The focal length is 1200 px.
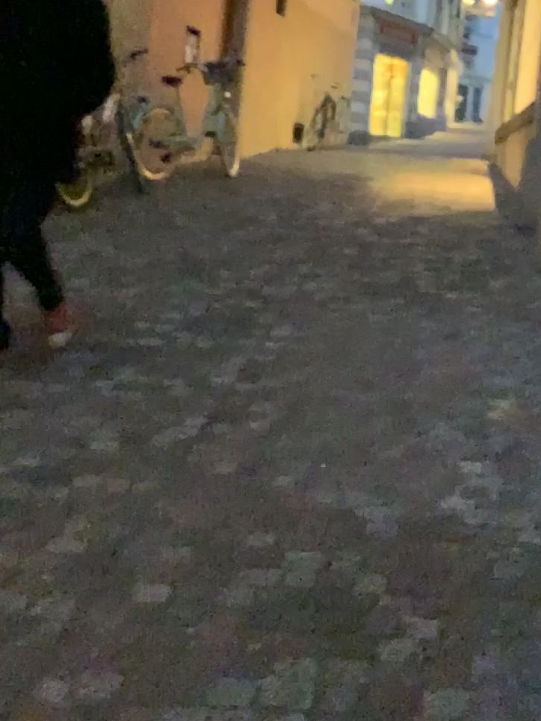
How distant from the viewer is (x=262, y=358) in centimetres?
470

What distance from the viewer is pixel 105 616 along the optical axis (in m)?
2.75

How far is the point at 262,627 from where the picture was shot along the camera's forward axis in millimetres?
2699

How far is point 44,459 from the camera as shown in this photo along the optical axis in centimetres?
363

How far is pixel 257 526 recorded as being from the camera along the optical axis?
3228 mm

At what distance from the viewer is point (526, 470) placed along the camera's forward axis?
3656 mm

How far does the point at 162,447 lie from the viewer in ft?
12.4

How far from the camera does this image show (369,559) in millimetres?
3024

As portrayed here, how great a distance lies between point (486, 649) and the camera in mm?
2602
